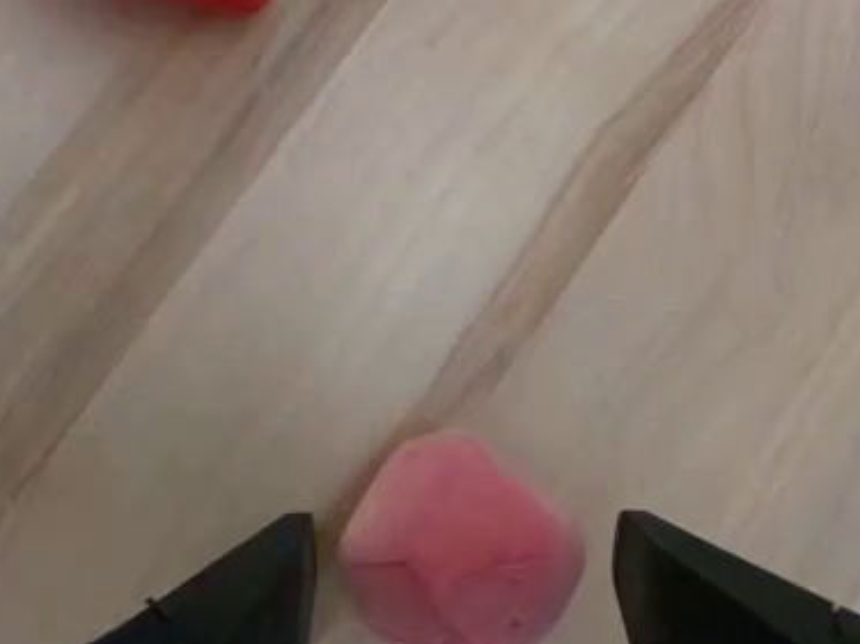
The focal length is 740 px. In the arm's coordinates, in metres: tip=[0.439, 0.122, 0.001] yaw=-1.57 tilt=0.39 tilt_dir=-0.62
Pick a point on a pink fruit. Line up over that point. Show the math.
Pink fruit: at (462, 553)
Going straight down, the gripper lands at: (460, 541)
Offset right in the image: about 0.000 m
Offset up in the image: about -0.002 m
Image right, in the arm's axes = (cos(yaw), sin(yaw)) = (cos(-1.57), sin(-1.57)) = (0.001, -1.000)
Image up, in the arm's axes = (-sin(yaw), cos(yaw)) = (1.000, 0.001)
Move = offset right * image right + offset up * image up = 0.000 * (0.001, -1.000) + (-0.002) * (1.000, 0.001) = (-0.002, 0.000) m
Goal = tip + move = (0.439, 0.122) + (-0.002, 0.000) = (0.437, 0.122) m
Distance to move = sqrt((-0.002)^2 + 0.000^2) = 0.002 m
Lined up before moving (within 0.02 m)? 0.002 < 0.02, so yes
